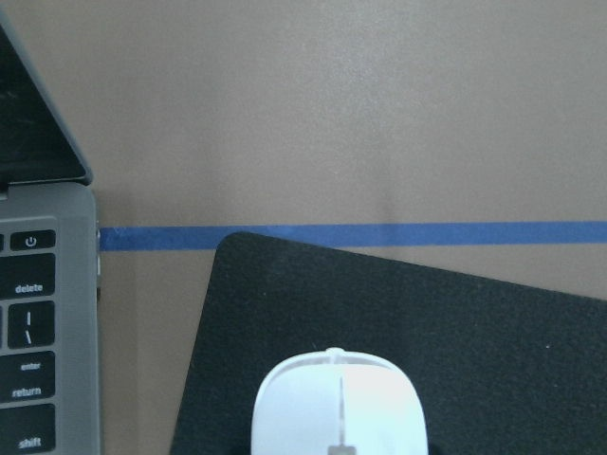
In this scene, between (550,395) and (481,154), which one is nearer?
(550,395)

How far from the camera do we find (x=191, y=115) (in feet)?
0.648

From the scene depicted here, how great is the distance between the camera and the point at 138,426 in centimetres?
17.0

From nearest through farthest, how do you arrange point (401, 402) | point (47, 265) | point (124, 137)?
point (401, 402) < point (47, 265) < point (124, 137)

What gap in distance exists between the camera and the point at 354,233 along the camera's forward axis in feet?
0.631

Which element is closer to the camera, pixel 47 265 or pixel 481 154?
pixel 47 265

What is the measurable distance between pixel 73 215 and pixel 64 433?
0.082 meters

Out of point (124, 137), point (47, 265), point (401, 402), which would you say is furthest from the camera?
point (124, 137)

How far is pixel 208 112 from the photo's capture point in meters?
0.198

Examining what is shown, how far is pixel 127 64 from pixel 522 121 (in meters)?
0.186

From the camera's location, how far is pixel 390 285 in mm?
188

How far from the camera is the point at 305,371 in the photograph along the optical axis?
142 millimetres

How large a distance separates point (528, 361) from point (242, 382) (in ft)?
0.393

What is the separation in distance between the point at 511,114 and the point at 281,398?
16.7cm

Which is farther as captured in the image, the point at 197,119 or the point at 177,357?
the point at 197,119

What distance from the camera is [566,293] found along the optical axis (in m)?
0.192

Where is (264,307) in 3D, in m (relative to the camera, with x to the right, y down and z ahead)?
(-0.016, 0.032, 0.182)

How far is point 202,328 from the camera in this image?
0.179 meters

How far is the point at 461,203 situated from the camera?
199mm

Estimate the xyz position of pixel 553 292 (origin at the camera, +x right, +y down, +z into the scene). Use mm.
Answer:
(109, 28, 192)

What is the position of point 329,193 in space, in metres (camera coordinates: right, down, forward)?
(0.012, -0.016, 0.195)

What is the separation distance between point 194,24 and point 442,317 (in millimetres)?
174

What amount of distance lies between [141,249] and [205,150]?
2.01 inches
